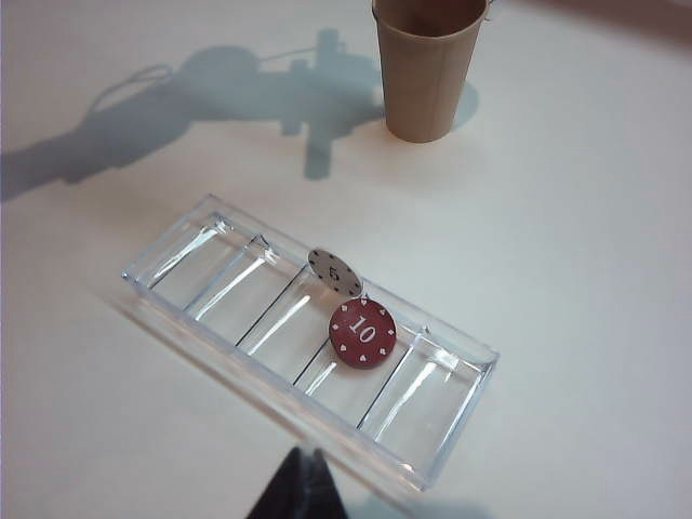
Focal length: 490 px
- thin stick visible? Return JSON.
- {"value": false}
- Looking at the image, is the tray located at column 216, row 341 situated on the gripper's left or right? Return JSON.
- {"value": "left"}
- left/right distance from the fingertips to the red chip located at column 362, row 333
Report lengths in centimetres. Roughly is fine. Return JSON. Positive means right.
- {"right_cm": 1}
